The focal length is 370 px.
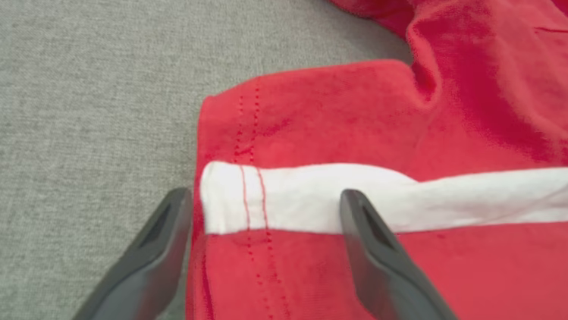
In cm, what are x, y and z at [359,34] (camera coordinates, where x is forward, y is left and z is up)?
(19.9, -3.9, 6.5)

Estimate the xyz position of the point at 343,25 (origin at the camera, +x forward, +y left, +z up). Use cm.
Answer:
(20.1, -3.1, 7.1)

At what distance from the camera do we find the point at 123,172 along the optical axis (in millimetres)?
113

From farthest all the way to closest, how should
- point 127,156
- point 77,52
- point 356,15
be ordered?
point 356,15 → point 77,52 → point 127,156

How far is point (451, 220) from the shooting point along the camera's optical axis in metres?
0.125

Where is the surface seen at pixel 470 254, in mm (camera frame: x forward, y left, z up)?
(122, -60, -31)

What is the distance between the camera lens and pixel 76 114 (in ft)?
0.398

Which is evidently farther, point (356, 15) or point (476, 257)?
point (356, 15)

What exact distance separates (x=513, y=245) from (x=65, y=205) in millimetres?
144

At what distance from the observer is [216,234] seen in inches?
3.94

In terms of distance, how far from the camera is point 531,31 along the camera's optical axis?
0.163 m

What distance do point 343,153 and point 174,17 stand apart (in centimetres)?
10.5

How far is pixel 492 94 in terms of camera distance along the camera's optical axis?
0.154 m

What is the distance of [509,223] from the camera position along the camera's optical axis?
132mm

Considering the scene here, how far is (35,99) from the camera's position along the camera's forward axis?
0.121 metres

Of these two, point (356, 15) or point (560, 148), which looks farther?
point (356, 15)

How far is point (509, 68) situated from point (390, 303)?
121mm

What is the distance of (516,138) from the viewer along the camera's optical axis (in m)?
0.156

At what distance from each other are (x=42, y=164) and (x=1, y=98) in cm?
3.3

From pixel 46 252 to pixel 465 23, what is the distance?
164 millimetres

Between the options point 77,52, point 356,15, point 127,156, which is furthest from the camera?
point 356,15

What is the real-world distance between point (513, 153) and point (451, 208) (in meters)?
0.055
